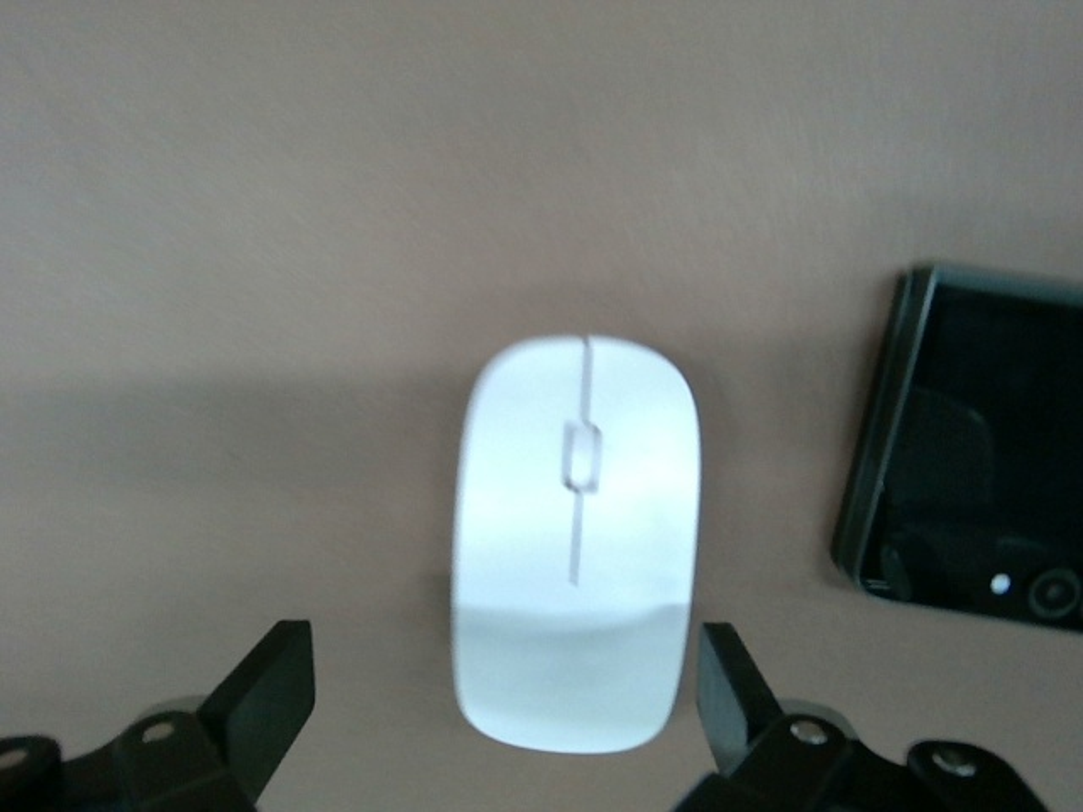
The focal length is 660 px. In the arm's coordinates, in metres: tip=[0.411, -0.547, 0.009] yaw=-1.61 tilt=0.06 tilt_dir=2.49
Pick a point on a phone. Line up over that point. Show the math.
Phone: at (982, 449)
Going straight down, the gripper lands at: (505, 661)
Error right in the image ≈ 0.117 m
Error up in the image ≈ 0.051 m
Image right, in the arm's axes = (cos(yaw), sin(yaw)) = (cos(-1.61), sin(-1.61)) = (-0.039, -0.999)
Image up, in the arm's axes = (-sin(yaw), cos(yaw)) = (0.999, -0.039)
Move = error right × image right + error up × image up = 0.117 × (-0.039, -0.999) + 0.051 × (0.999, -0.039) = (0.046, -0.119) m
Target = tip + move = (0.411, -0.547) + (0.046, -0.119) = (0.457, -0.666) m
Distance to move = √(0.046² + (-0.119)²) = 0.128 m
Lined up before moving (within 0.02 m)? 0.128 ≥ 0.02, so no
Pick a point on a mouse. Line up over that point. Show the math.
Mouse: at (577, 538)
Going straight down, the gripper lands at: (505, 661)
Error right in the image ≈ 0.019 m
Error up in the image ≈ 0.034 m
Image right, in the arm's axes = (cos(yaw), sin(yaw)) = (cos(-1.61), sin(-1.61)) = (-0.039, -0.999)
Image up, in the arm's axes = (-sin(yaw), cos(yaw)) = (0.999, -0.039)
Move = error right × image right + error up × image up = 0.019 × (-0.039, -0.999) + 0.034 × (0.999, -0.039) = (0.033, -0.020) m
Target = tip + move = (0.411, -0.547) + (0.033, -0.020) = (0.444, -0.567) m
Distance to move = √(0.033² + (-0.020)²) = 0.039 m
Lined up before moving (within 0.02 m)? 0.039 ≥ 0.02, so no
